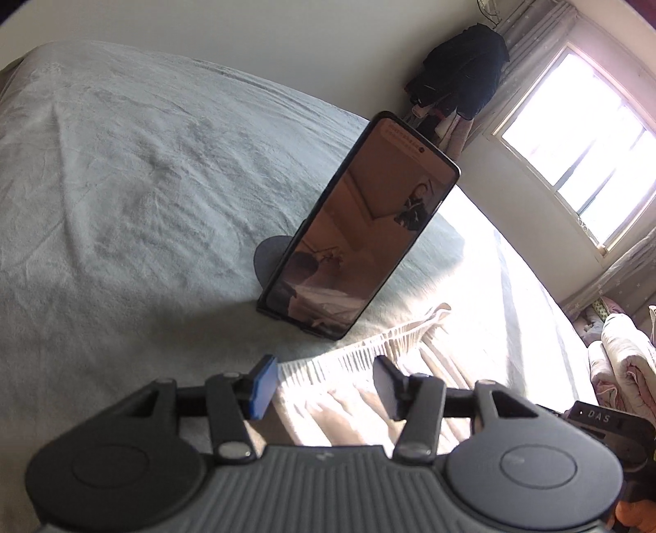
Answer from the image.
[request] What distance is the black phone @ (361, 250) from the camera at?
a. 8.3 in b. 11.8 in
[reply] a
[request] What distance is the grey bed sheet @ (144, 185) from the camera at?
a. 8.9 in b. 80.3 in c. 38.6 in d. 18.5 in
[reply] a
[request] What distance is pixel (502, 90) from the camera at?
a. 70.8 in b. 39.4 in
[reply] a
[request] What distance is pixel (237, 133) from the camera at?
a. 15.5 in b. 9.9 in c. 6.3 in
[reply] a
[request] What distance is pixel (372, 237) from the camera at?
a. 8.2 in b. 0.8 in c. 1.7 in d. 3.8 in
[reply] a
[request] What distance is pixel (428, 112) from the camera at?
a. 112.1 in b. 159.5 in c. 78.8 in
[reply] c
